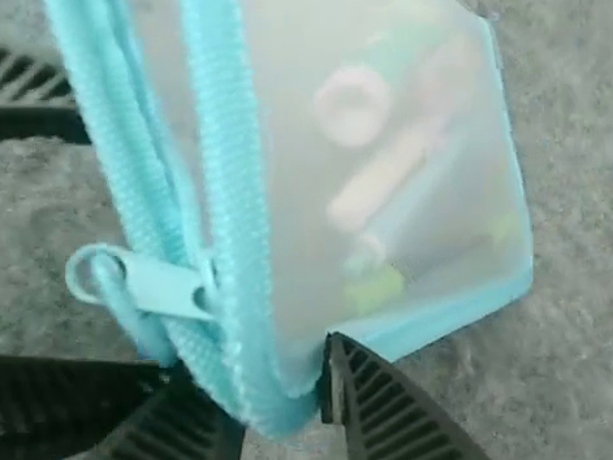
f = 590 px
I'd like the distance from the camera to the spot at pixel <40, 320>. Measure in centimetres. 23.0 centimetres
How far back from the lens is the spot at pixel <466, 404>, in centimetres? 24.4 centimetres
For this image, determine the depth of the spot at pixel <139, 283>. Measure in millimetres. 95 millimetres
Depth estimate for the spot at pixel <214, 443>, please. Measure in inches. 3.8 inches
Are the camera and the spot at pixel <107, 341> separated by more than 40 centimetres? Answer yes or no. no
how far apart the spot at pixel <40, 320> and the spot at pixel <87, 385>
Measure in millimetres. 135 millimetres
